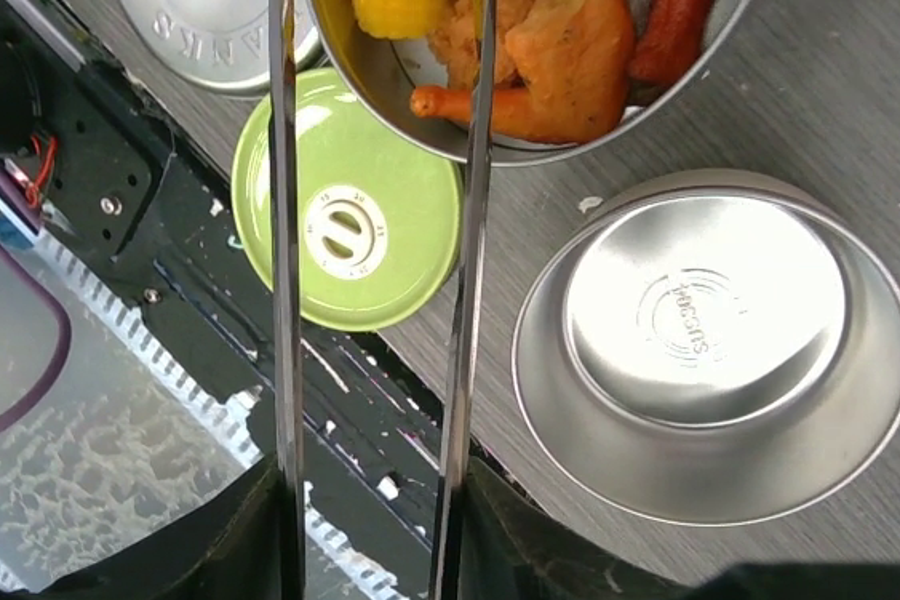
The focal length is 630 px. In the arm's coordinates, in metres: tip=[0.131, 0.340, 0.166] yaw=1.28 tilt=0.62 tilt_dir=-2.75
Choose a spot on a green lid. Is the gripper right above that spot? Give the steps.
Green lid: at (378, 199)
Going straight down, the gripper lands at: (521, 305)
Offset right in the picture ≈ -0.064 m
Offset up in the picture ≈ 0.043 m
Picture right, in the arm's axes = (cos(yaw), sin(yaw)) = (cos(1.28), sin(1.28)) = (0.287, 0.958)
Picture up, in the arm's axes = (-sin(yaw), cos(yaw)) = (-0.958, 0.287)
Move = offset right × picture right + offset up × picture up = -0.064 × (0.287, 0.958) + 0.043 × (-0.958, 0.287) = (-0.060, -0.049) m
New position = tip + move = (0.131, 0.340) + (-0.060, -0.049) = (0.071, 0.291) m
Length of the move = √((-0.060)² + (-0.049)²) = 0.077 m
Lined up (within 0.02 m)? 0.077 ≥ 0.02, so no
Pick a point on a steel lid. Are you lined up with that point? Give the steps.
Steel lid: at (215, 40)
Going straight down, the gripper lands at: (521, 305)
Offset right in the picture ≈ -0.140 m
Offset up in the picture ≈ 0.108 m
Picture right, in the arm's axes = (cos(yaw), sin(yaw)) = (cos(1.28), sin(1.28)) = (0.287, 0.958)
Picture up, in the arm's axes = (-sin(yaw), cos(yaw)) = (-0.958, 0.287)
Move = offset right × picture right + offset up × picture up = -0.140 × (0.287, 0.958) + 0.108 × (-0.958, 0.287) = (-0.144, -0.103) m
New position = tip + move = (0.131, 0.340) + (-0.144, -0.103) = (-0.013, 0.237) m
Length of the move = √((-0.144)² + (-0.103)²) = 0.177 m
Lined up (within 0.02 m)? 0.177 ≥ 0.02, so no
